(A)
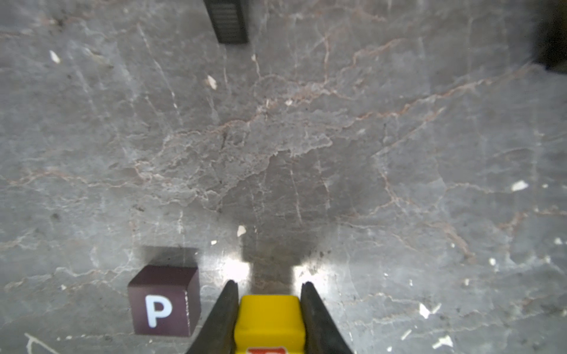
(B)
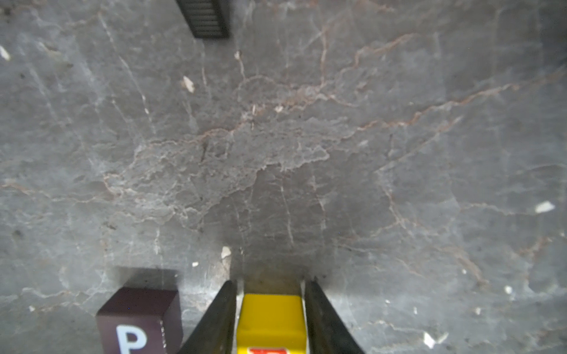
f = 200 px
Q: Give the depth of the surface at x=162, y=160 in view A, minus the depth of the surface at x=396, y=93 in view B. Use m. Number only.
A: 0.023
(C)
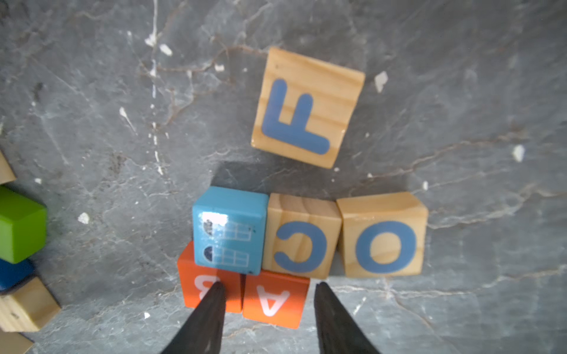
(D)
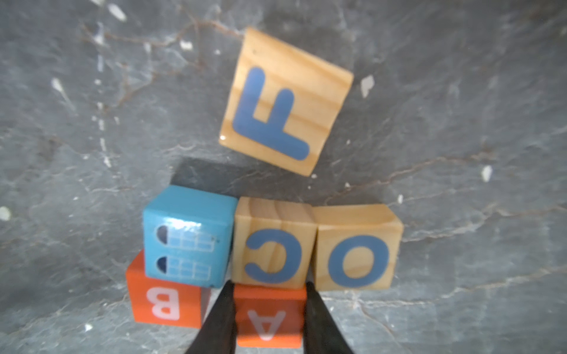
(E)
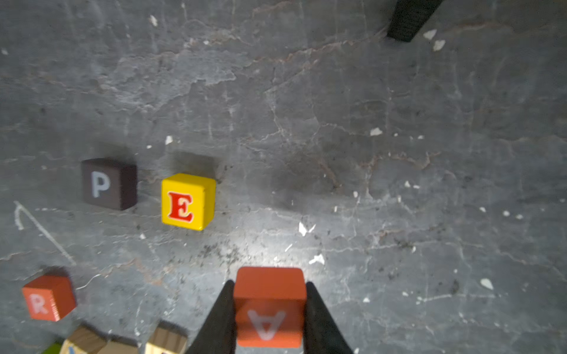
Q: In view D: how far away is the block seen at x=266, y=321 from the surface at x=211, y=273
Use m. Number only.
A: 0.031
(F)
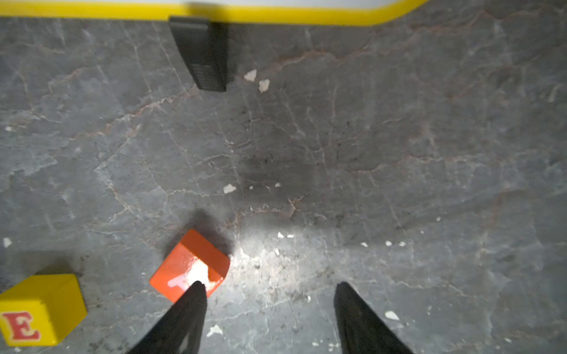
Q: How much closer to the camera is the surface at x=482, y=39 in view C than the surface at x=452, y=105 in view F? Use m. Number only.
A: 0.030
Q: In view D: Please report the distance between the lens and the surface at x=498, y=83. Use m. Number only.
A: 0.065
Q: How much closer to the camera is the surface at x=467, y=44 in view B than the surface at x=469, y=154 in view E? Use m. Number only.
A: 0.048
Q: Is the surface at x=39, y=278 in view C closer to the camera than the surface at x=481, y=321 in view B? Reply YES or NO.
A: NO
